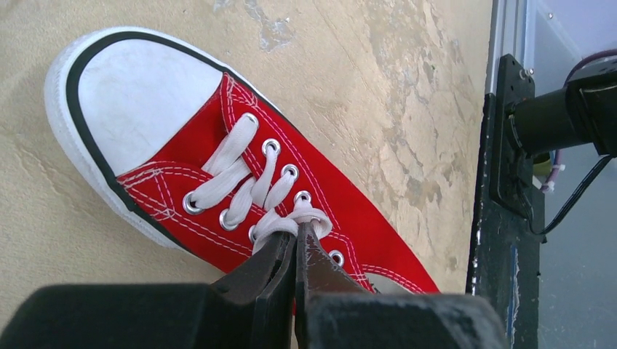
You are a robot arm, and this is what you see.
<question>how far away is pixel [285, 38] from the camera in this shot
Measure in m. Tell me briefly.</question>
<answer>Pixel [285, 38] appears at a camera distance of 0.218 m.</answer>
<question>Need depth of pixel [435, 233] from the camera. Measure in m. Tell me briefly.</question>
<answer>Pixel [435, 233] sits 0.272 m from the camera.</answer>
<question>Which one is closer up, pixel [591, 307] or pixel [546, 116]? Tell me briefly.</question>
<answer>For pixel [591, 307] versus pixel [546, 116], closer to the camera is pixel [546, 116].</answer>
<question>Is pixel [504, 170] out past 0.8 m from the camera?</question>
<answer>No</answer>
<question>depth of pixel [39, 232]
Measure in m. Tell me briefly.</question>
<answer>The distance from the camera to pixel [39, 232] is 0.131 m.</answer>
<question>Quick one: depth of pixel [111, 227]? Measure in m. Tell me briefly.</question>
<answer>The estimated depth of pixel [111, 227] from the camera is 0.145 m.</answer>
